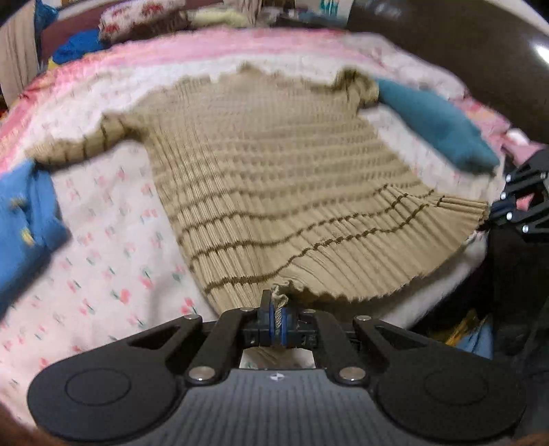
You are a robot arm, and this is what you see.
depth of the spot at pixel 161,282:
0.203 meters.
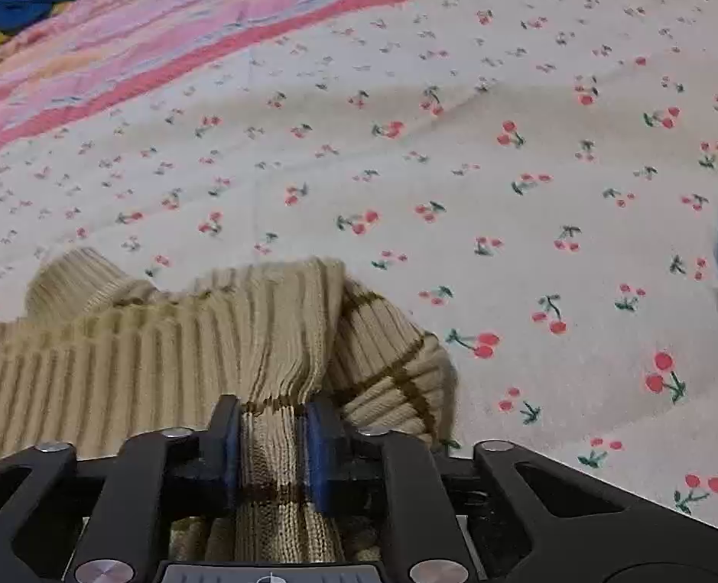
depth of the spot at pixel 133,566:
0.056 meters.
